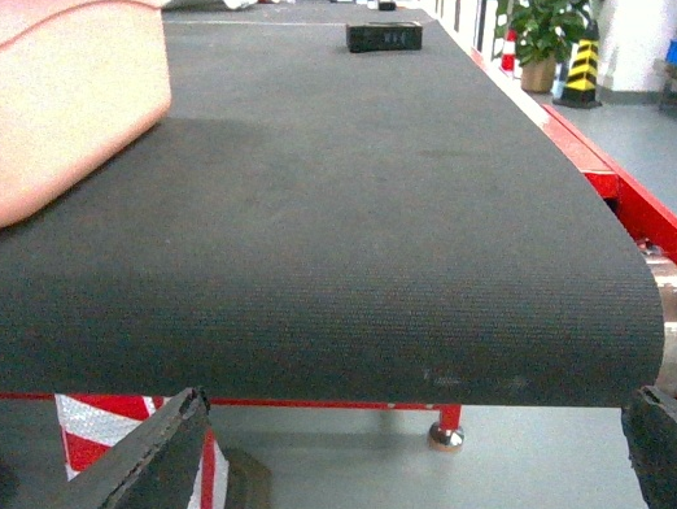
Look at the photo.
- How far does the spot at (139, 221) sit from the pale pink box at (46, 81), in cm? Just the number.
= 9.1
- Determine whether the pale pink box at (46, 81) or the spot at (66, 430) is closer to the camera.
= pale pink box at (46, 81)
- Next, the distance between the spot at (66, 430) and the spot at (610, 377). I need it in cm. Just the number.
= 71.3
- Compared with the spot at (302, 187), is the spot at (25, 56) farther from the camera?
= No
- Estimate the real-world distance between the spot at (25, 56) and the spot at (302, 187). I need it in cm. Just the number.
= 17.2
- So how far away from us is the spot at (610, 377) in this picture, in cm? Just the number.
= 25.7
